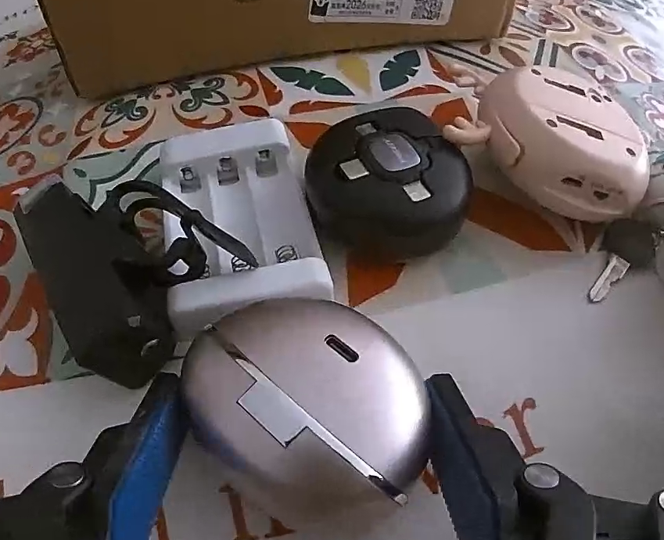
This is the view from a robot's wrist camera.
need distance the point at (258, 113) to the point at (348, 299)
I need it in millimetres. About 99 millimetres.
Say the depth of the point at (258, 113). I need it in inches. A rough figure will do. About 8 inches.
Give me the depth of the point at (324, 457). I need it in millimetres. About 92 millimetres.
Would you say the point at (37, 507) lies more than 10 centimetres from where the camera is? No.
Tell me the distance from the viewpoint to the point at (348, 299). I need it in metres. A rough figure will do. About 0.15 metres.
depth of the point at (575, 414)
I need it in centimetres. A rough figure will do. About 12 centimetres.
